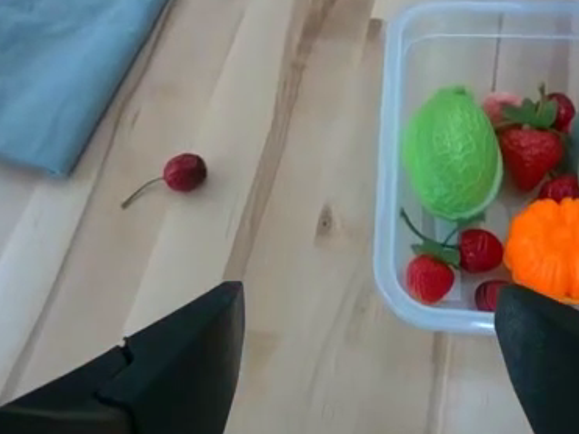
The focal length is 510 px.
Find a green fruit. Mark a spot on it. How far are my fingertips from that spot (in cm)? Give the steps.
Where the fingertips would meet: pixel (373, 306), depth ≈ 11.0 cm
Green fruit: pixel (451, 155), depth ≈ 24.3 cm
Ahead = object depth - fingertip depth = 24.3 - 11.0 = 13.3 cm
Right of the fingertips ≈ 5.0 cm
Down from the fingertips ≈ -4.9 cm
Total distance = √(ahead² + right² + down²) = √(13.3² + 5.0² + (-4.9)²) = 15.0 cm
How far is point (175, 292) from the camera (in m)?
0.275
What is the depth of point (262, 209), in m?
0.293
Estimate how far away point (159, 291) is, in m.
0.276
